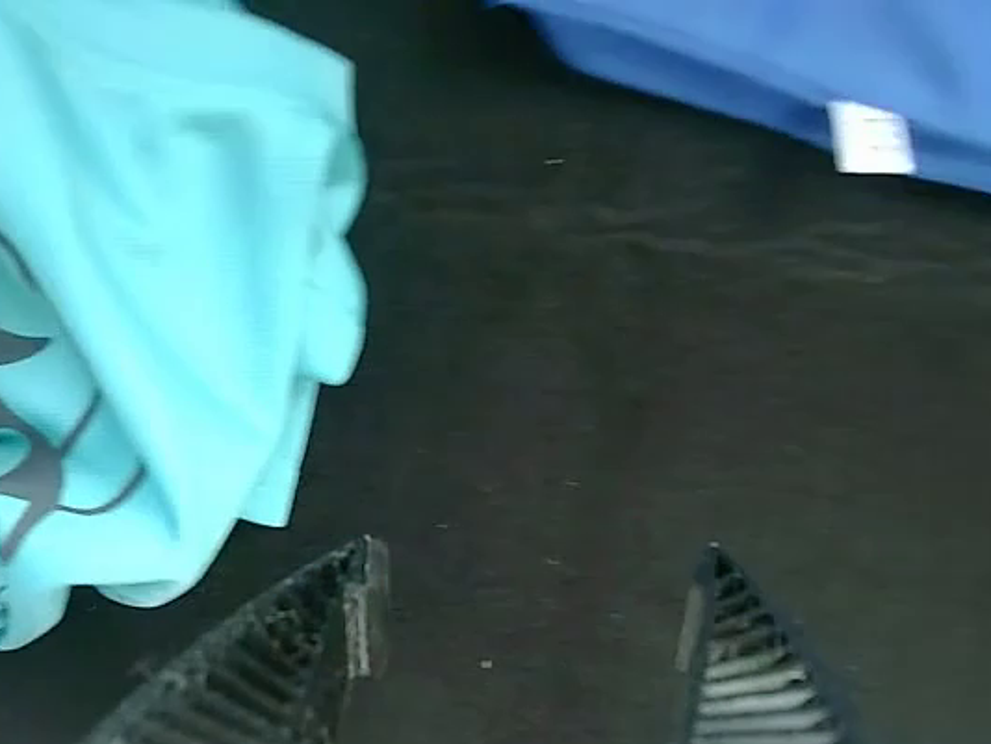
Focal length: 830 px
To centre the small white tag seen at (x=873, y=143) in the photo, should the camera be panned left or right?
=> right
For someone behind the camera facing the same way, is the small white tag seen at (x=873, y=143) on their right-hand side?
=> yes
